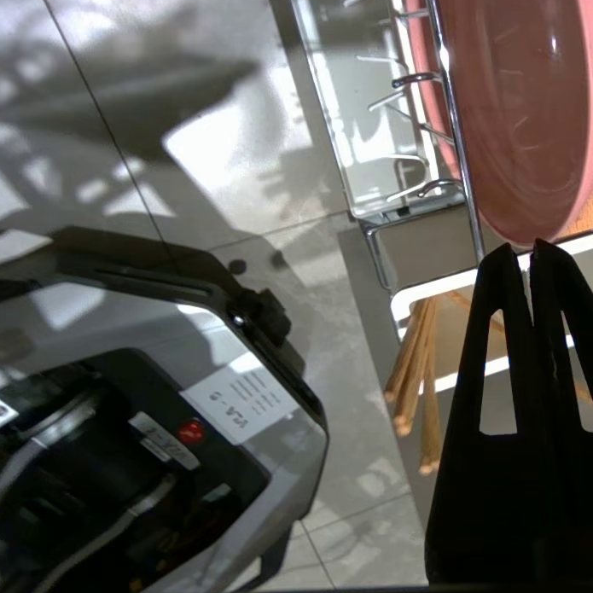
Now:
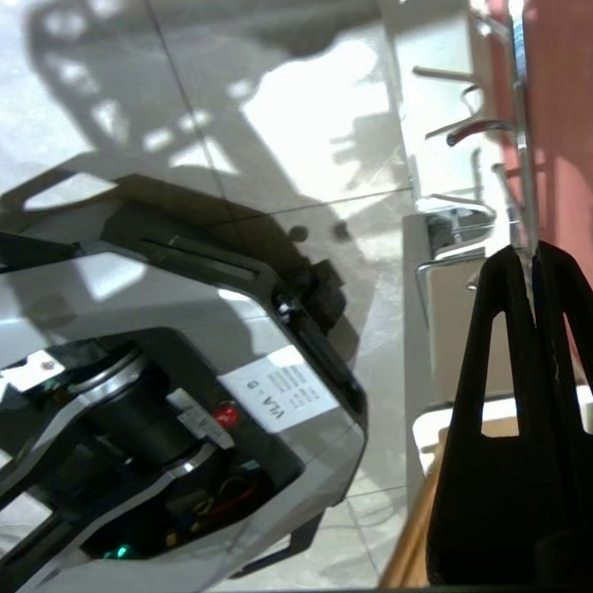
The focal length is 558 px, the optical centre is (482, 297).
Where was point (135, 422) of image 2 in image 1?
[90, 462]
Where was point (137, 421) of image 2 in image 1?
[92, 460]
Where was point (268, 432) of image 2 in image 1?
[233, 444]
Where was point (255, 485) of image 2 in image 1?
[219, 513]
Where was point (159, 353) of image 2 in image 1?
[119, 378]
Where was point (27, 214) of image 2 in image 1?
out of view
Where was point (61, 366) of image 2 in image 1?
[12, 410]
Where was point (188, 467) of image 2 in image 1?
[150, 501]
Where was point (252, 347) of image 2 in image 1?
[213, 358]
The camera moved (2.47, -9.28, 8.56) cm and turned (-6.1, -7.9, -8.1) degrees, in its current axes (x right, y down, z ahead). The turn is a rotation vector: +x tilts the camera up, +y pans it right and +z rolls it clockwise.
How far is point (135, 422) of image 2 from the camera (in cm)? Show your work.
Same point in image 1: (90, 462)
Lens distortion: small
Corrected for the turn = (90, 462) rotated by (6.1, 7.9, 8.1) degrees = (188, 343)
Disparity in y = 343 − 422 = -79 px
Pixels from centre = 343 − 297 = 46 px
Depth = (focal length × move down − pixels from centre × move ahead) ÷ disparity = (558 × (-9.28) − 46 × 8.56) ÷ (-79) = (-5178.24 − 393.76) ÷ (-79) = -5572 ÷ (-79) = 70.5 cm
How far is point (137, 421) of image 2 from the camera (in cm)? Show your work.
Same point in image 1: (92, 460)
Lens distortion: small
Corrected for the turn = (92, 460) rotated by (6.1, 7.9, 8.1) degrees = (190, 342)
Disparity in y = 342 − 421 = -79 px
Pixels from centre = 342 − 297 = 45 px
Depth = (focal length × move down − pixels from centre × move ahead) ÷ disparity = (558 × (-9.28) − 45 × 8.56) ÷ (-79) = (-5178.24 − 385.2) ÷ (-79) = -5563.44 ÷ (-79) = 70.4 cm
